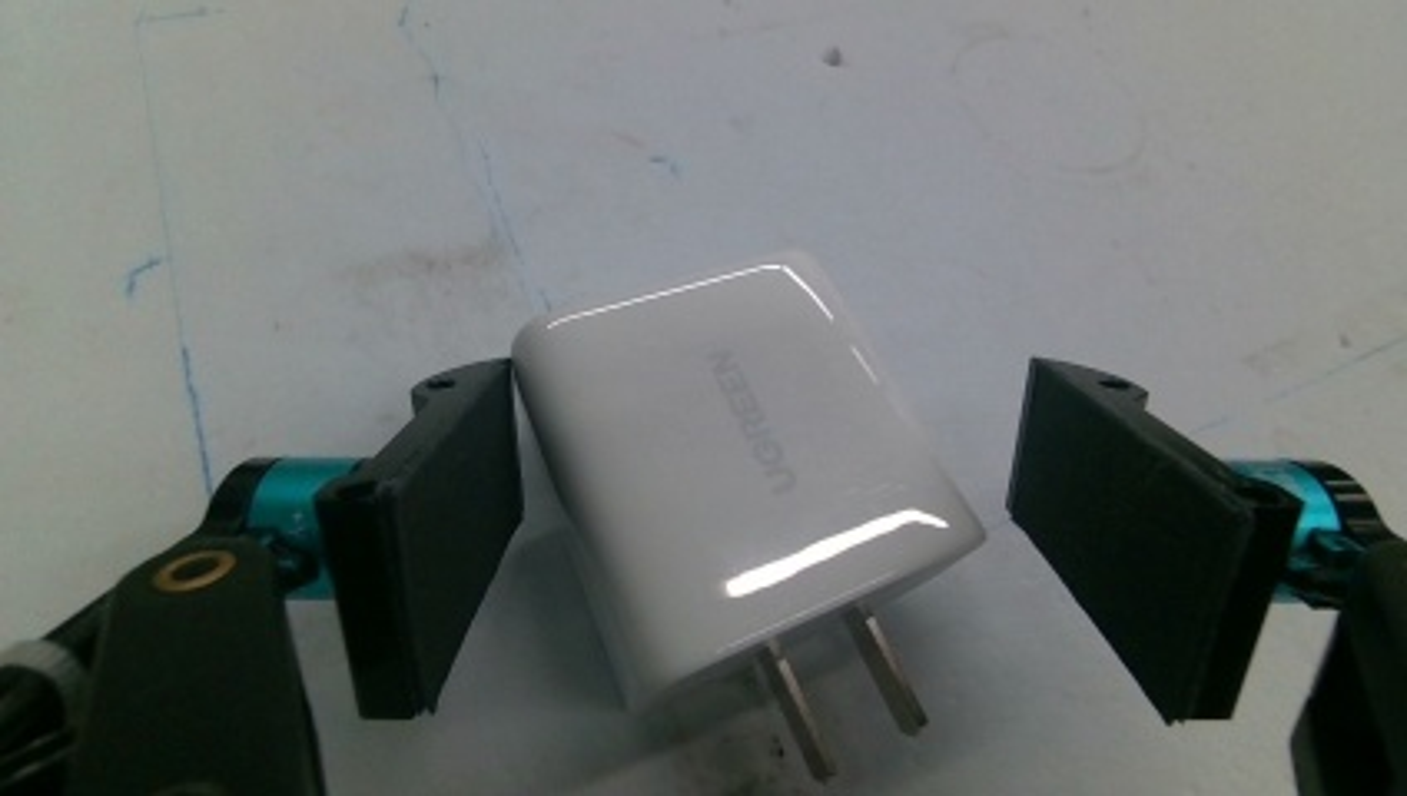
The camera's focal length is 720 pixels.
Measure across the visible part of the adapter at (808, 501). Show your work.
Physical size ≈ 4.5 cm
Edge pixels: (586, 582), (929, 458)
Size in pixels = √((929 − 586)² + (582 − 458)²) = 365 px
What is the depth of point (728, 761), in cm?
9.4
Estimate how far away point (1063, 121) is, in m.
0.173
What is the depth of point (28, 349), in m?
0.109
